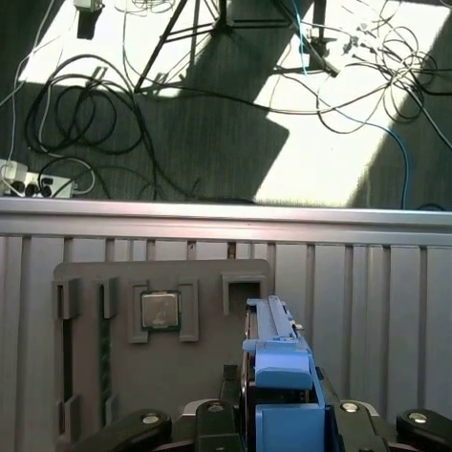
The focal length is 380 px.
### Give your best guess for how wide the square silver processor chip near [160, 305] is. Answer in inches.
The square silver processor chip near [160, 305] is roughly 1.4 inches across.

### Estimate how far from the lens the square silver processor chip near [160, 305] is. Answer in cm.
The square silver processor chip near [160, 305] lies at roughly 35.2 centimetres from the camera.

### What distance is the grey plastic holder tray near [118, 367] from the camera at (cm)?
The depth of the grey plastic holder tray near [118, 367] is 35.9 centimetres.

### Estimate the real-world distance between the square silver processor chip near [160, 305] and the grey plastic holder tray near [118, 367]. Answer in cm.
The estimated distance from the grey plastic holder tray near [118, 367] to the square silver processor chip near [160, 305] is 7.4 centimetres.

